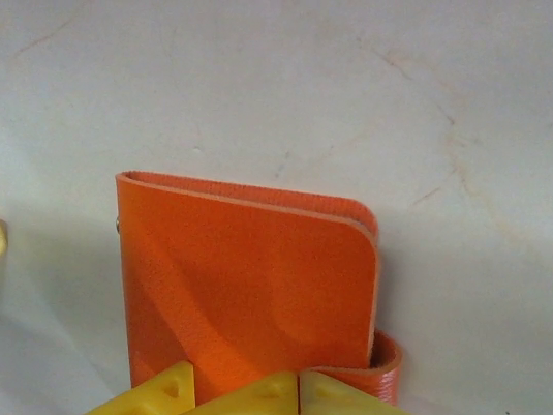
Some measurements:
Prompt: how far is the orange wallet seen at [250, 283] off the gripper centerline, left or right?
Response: Should be 1 centimeter to the left.

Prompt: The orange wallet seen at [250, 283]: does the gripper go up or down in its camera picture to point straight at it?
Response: The gripper should go up.

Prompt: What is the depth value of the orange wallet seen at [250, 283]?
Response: The orange wallet seen at [250, 283] sits about 10 centimeters away.

